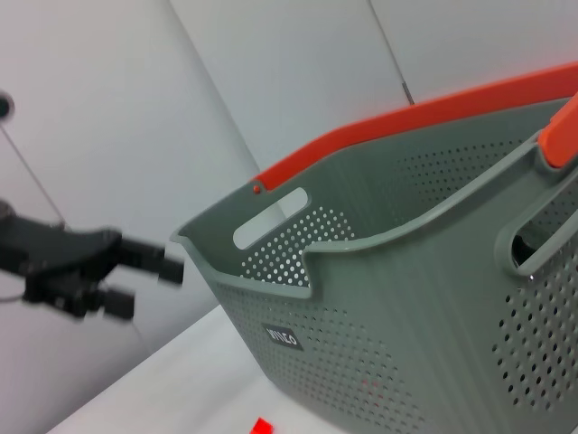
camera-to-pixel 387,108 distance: 571 millimetres.
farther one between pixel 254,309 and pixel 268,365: Pixel 268,365.
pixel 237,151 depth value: 880 millimetres.
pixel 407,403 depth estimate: 342 millimetres.
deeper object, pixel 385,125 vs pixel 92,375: Pixel 92,375.
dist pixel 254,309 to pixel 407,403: 154 millimetres.
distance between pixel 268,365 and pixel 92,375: 411 millimetres.
